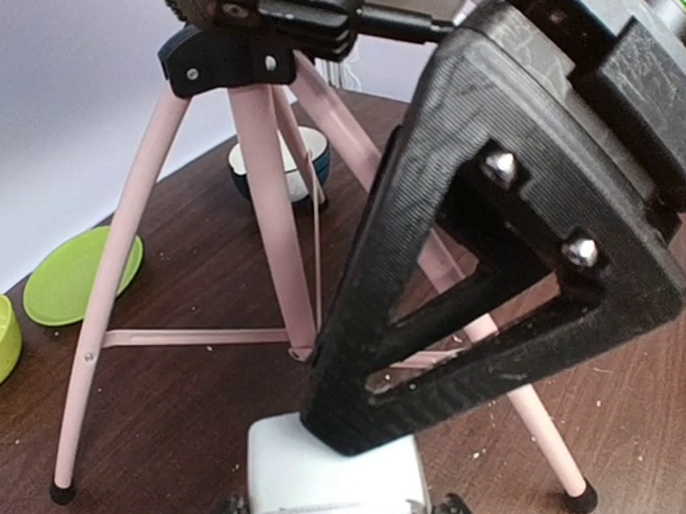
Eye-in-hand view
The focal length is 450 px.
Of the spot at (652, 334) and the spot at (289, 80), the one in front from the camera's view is the spot at (289, 80).
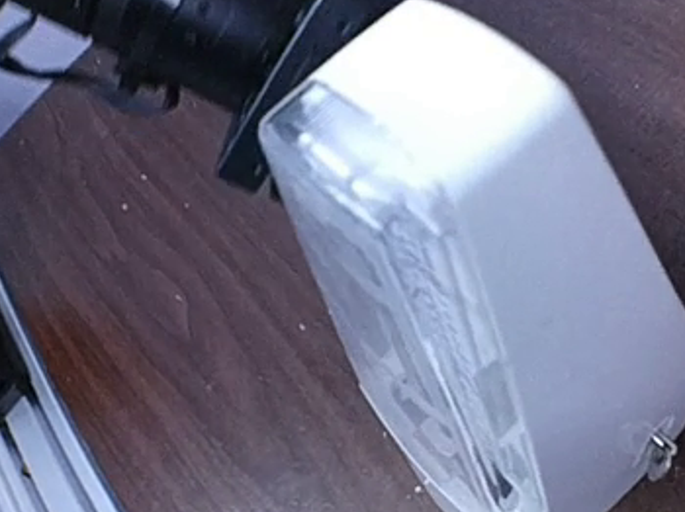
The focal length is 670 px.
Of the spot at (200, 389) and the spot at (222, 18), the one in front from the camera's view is the spot at (222, 18).
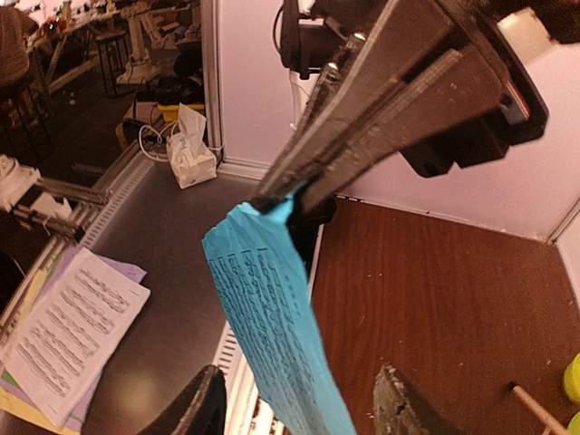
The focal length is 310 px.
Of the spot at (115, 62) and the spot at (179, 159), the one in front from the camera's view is the spot at (179, 159).
